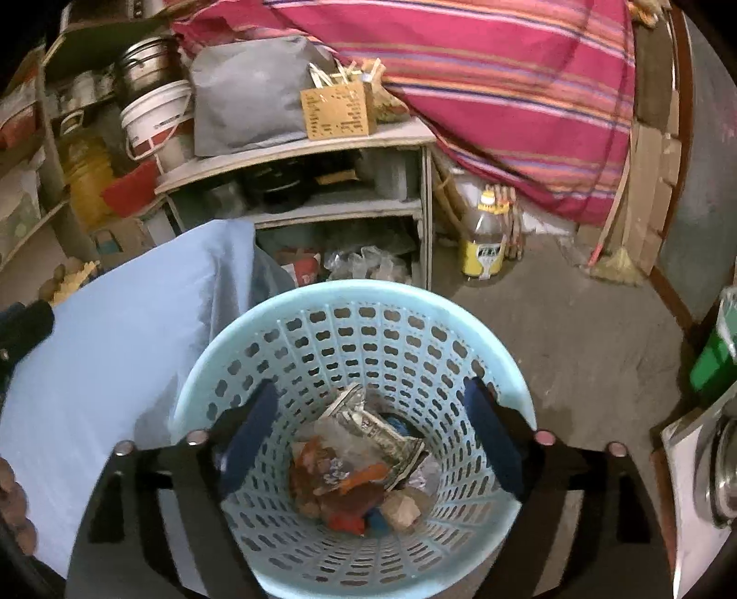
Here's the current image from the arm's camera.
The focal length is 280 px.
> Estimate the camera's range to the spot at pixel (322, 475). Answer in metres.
0.269m
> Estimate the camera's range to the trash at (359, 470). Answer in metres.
0.268m
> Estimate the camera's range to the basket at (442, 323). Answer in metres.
0.230m
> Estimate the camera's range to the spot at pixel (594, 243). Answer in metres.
1.047m
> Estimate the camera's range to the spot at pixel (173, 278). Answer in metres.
0.335m
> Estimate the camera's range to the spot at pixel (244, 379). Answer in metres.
0.235m
